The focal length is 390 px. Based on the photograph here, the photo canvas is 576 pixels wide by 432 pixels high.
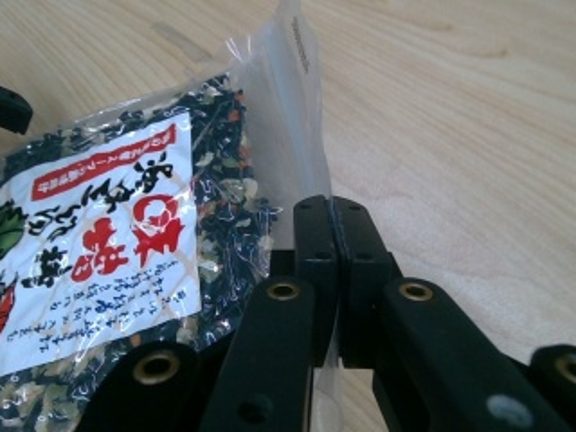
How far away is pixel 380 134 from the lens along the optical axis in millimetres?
183

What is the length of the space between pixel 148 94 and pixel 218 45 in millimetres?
51

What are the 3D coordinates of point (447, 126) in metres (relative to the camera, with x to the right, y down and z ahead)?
(0.073, -0.041, 0.178)

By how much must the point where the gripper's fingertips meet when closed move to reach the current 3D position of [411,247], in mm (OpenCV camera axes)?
(39, 6, 43)

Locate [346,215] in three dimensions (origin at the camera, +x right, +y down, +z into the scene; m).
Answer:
(0.015, 0.000, 0.099)

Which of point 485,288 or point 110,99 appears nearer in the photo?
point 485,288

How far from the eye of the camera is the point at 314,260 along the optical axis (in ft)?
0.261

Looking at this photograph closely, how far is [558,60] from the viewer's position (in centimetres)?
18.4

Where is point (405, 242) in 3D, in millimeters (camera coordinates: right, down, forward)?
(48, 11, 157)

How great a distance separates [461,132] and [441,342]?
142 millimetres

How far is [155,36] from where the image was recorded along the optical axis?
0.253 meters

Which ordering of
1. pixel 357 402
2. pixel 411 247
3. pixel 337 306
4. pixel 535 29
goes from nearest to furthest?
1. pixel 337 306
2. pixel 357 402
3. pixel 411 247
4. pixel 535 29

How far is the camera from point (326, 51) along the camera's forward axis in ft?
0.706

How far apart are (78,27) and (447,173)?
0.266 meters

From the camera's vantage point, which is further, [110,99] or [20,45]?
[20,45]

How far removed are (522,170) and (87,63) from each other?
0.258 meters

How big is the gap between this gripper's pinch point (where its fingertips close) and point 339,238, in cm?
2.3

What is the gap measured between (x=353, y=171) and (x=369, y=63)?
6.8 centimetres

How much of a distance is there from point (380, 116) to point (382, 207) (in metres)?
0.050

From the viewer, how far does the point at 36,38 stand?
0.278m

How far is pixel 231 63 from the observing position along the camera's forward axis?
22.7 centimetres

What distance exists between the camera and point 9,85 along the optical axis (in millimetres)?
258

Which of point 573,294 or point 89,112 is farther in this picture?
point 89,112

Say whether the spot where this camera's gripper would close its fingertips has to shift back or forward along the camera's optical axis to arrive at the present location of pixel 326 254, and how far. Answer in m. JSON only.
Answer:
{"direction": "back", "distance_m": 0.030}

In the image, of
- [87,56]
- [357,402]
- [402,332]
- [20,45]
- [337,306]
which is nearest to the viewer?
[402,332]

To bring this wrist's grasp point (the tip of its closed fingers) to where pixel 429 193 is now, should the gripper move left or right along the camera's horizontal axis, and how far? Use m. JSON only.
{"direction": "right", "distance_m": 0.050}

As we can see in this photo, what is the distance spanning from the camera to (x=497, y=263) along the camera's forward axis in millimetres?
146
